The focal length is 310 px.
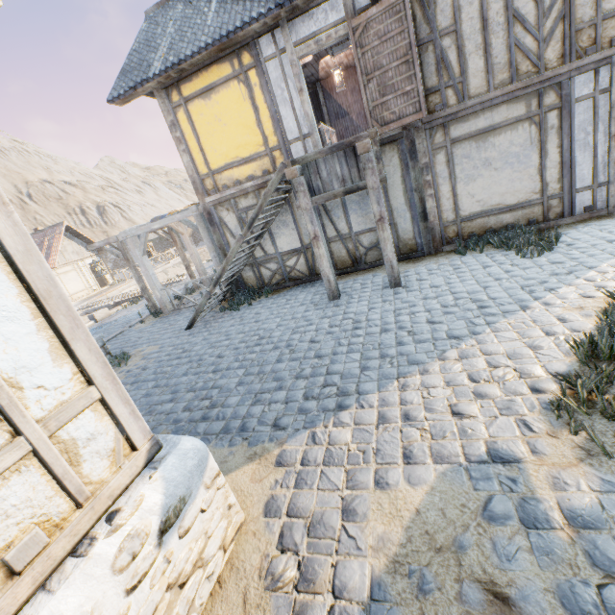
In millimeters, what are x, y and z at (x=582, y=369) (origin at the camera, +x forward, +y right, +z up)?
(3070, 2749, -619)

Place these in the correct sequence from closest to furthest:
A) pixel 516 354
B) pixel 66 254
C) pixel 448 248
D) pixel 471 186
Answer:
pixel 516 354
pixel 471 186
pixel 448 248
pixel 66 254

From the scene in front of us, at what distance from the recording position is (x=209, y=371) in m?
5.64

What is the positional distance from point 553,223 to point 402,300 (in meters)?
4.33

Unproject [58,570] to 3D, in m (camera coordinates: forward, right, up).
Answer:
(1.64, -1.33, -1.40)

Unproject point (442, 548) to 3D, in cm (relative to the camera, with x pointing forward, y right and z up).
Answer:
(206, 91, -161)

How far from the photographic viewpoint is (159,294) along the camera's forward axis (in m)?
10.7

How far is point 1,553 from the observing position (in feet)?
4.92

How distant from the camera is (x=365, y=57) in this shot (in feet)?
21.2

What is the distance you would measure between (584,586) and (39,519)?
9.84 feet

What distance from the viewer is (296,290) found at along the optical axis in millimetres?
8680

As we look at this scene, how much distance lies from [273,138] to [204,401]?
253 inches

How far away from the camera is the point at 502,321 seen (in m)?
4.25

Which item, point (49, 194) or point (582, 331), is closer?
point (582, 331)

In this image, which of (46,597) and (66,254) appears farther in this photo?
(66,254)

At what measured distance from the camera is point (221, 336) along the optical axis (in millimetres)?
7109

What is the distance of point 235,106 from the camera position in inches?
299

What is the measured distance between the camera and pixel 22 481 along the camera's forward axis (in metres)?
1.61

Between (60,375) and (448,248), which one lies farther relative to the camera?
(448,248)

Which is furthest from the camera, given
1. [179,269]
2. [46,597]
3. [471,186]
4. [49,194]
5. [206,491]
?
[49,194]

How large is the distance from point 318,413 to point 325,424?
21 centimetres

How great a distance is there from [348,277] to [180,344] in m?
4.63

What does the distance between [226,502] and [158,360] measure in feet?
17.1
